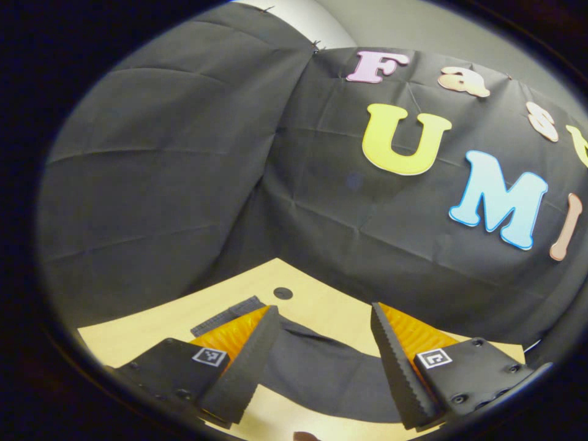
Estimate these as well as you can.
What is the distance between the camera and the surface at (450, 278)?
around 0.477 m

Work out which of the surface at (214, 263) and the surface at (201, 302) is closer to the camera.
the surface at (201, 302)

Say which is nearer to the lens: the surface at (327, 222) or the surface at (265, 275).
the surface at (265, 275)

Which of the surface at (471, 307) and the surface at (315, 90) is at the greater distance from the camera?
the surface at (315, 90)

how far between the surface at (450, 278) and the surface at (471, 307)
around 0.191 m

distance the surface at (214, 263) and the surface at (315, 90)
around 1.363 m

